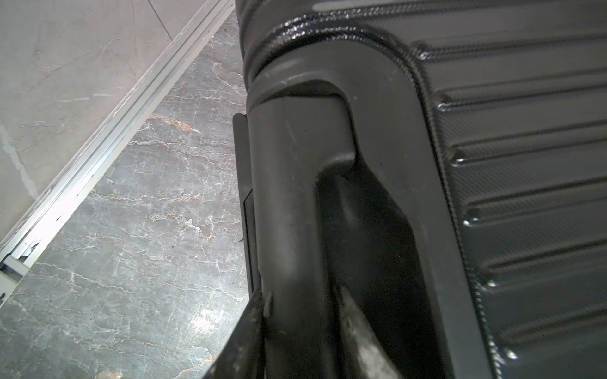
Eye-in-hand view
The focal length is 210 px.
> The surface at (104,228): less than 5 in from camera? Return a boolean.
false
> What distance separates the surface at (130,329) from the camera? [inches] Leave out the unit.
9.6
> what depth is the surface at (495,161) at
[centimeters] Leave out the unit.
8.1
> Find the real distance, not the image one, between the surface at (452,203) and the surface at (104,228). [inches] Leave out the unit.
13.9
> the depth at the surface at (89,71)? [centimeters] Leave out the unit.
28.5
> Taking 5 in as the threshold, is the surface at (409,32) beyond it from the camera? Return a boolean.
false
